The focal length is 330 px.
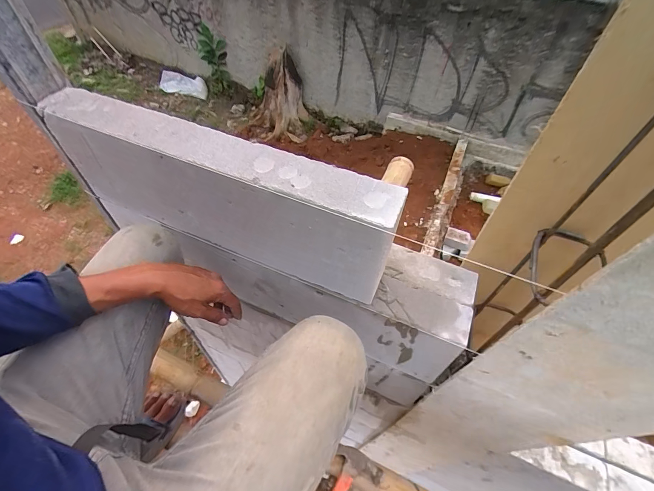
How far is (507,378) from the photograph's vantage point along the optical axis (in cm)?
46.8

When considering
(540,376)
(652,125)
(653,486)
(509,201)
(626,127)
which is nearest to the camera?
(652,125)

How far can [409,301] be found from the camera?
553mm

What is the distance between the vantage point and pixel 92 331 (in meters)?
0.44

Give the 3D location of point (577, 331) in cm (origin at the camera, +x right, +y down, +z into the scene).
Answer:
(25.0, 8.6, 32.5)

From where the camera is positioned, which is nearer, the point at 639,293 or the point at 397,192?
the point at 639,293

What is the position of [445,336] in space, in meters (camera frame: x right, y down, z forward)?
(0.185, 0.142, 0.511)

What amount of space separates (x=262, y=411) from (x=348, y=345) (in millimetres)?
127

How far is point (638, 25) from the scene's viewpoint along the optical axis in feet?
0.98

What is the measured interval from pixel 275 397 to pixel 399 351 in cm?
30.5

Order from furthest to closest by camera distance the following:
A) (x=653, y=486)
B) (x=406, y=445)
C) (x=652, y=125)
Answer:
(x=406, y=445), (x=653, y=486), (x=652, y=125)

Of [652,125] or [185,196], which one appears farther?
[185,196]

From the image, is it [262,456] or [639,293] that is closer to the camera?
[639,293]

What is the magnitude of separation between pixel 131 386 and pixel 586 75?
0.68 m

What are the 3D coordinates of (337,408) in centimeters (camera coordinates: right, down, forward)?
(1.3, 19.4, 38.6)

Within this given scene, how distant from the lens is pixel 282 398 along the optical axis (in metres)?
0.38

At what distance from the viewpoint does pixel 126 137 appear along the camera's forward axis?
18.60 inches

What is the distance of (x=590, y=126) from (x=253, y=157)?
1.373 feet

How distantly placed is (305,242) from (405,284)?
207mm

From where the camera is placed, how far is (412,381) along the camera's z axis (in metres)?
0.68

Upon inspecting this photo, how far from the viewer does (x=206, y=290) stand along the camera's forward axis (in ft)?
1.64

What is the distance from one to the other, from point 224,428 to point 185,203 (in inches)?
13.73

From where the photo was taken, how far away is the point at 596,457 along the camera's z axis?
0.76 meters
